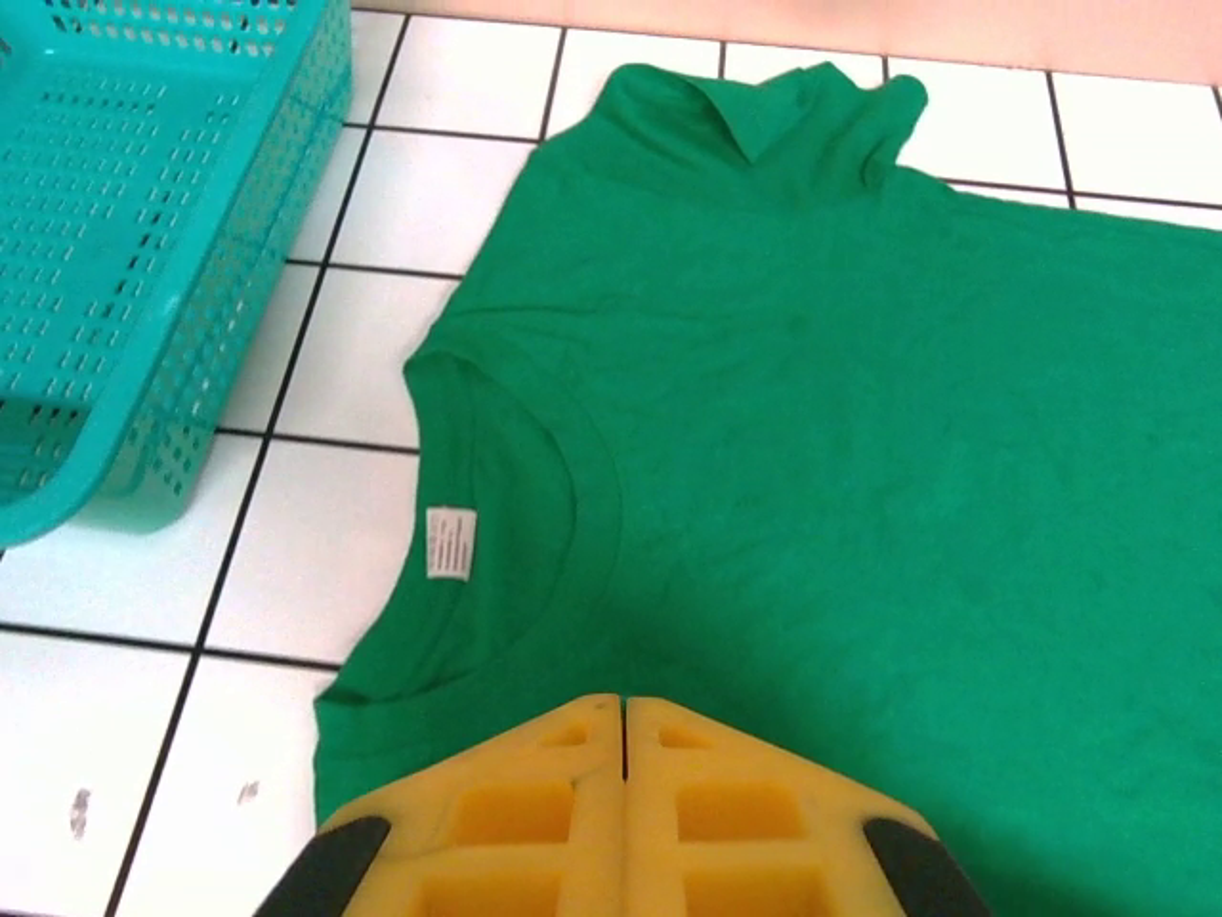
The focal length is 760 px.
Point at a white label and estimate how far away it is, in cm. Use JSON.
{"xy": [451, 526], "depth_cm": 32.8}
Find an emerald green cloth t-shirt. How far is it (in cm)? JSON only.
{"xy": [829, 447], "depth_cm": 34.8}
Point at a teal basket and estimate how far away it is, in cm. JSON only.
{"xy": [172, 125], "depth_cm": 42.5}
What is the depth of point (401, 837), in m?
0.06
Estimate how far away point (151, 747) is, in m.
0.29
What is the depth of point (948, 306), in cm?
38.2
